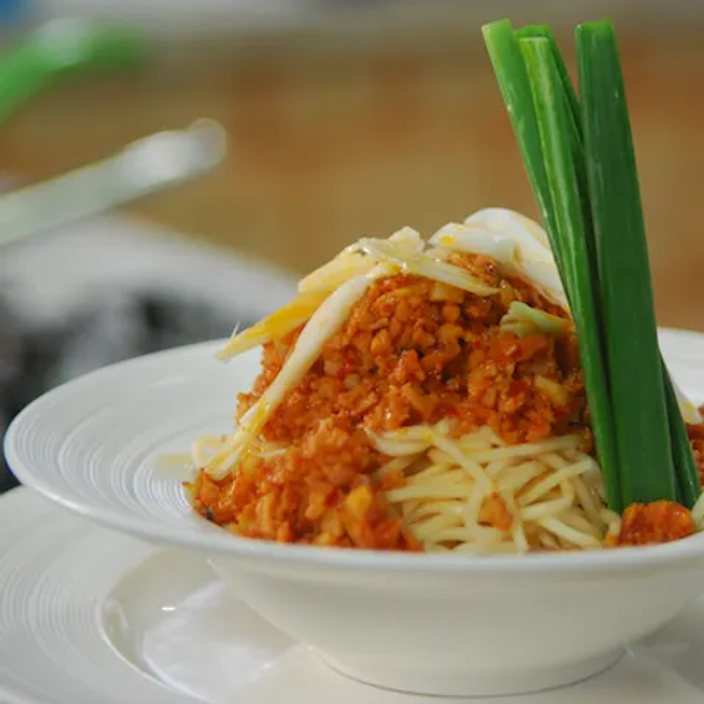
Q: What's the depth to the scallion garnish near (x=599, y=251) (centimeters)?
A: around 53.4 centimeters
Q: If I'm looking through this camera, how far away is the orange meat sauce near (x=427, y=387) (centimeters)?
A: around 56.2 centimeters
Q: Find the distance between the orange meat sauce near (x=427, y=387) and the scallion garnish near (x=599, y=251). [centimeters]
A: around 6.5 centimeters
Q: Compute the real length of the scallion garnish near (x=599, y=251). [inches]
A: around 5.1 inches
